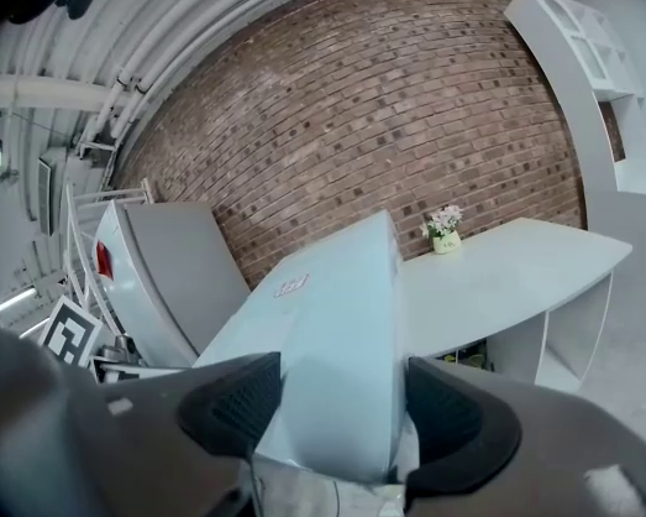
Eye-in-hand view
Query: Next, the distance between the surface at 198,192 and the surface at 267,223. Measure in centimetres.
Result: Straight line: 55.8 centimetres.
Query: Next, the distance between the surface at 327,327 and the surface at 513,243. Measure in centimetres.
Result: Straight line: 80.2 centimetres.
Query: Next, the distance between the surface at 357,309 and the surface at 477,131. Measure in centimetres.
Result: Straight line: 106.6 centimetres.
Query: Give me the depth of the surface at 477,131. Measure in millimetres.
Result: Looks like 608 millimetres.
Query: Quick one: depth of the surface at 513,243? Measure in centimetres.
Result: Roughly 48.8 centimetres from the viewpoint.
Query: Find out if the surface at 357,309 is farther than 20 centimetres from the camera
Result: no
